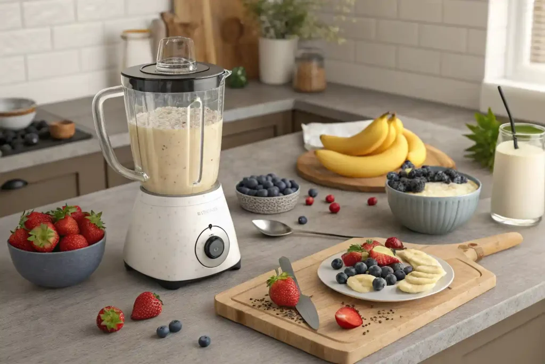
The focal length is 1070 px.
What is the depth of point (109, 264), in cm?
172.1
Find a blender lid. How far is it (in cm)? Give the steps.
Pixel: (173, 70)
Edge pixels: (121, 74), (221, 67)
Size in the image = sqrt((221 - 121)^2 + (74 - 67)^2) = 100 px
True size ≈ 15.3 cm
Depth = focal length * true size / size in the image = 1070 * 15.3 / 100 = 163.7 cm
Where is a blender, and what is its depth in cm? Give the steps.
Pixel: (173, 165)
Edge pixels: (164, 39), (184, 283)
Size in the image = sqrt((184 - 164)^2 + (283 - 39)^2) = 245 px
True size ≈ 37.4 cm
Depth = focal length * true size / size in the image = 1070 * 37.4 / 245 = 163.3 cm
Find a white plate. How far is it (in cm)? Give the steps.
Pixel: (387, 290)
Edge pixels: (320, 278), (447, 286)
Size in the image = sqrt((447 - 320)^2 + (286 - 278)^2) = 127 px
True size ≈ 18.5 cm
Depth = focal length * true size / size in the image = 1070 * 18.5 / 127 = 155.9 cm
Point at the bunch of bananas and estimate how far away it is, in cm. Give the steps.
Pixel: (372, 149)
Edge pixels: (318, 159), (422, 141)
Size in the image = sqrt((422 - 318)^2 + (159 - 141)^2) = 106 px
True size ≈ 20.9 cm
Depth = focal length * true size / size in the image = 1070 * 20.9 / 106 = 211.0 cm
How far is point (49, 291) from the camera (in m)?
1.64
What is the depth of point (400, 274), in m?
1.57
